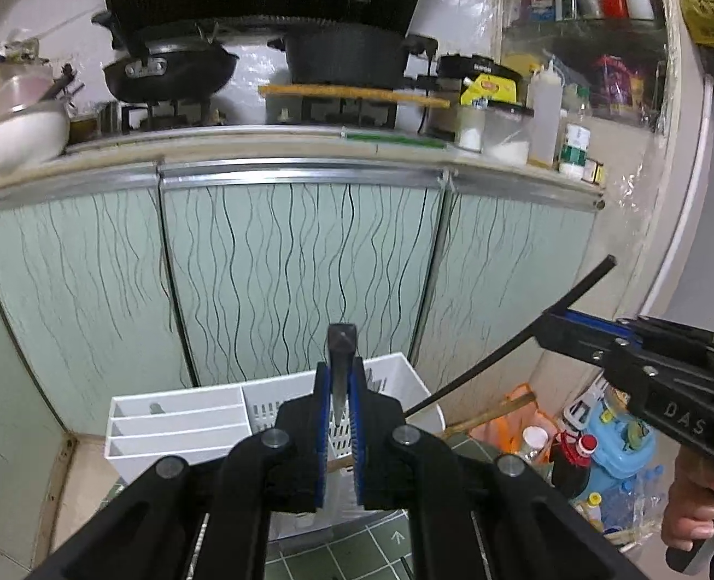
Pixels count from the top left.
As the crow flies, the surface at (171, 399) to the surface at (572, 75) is 122.0 centimetres.
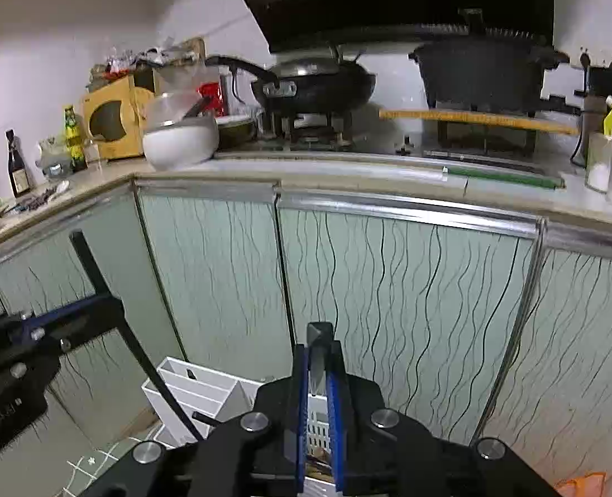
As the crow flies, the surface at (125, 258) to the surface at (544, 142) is 119.7 centimetres.
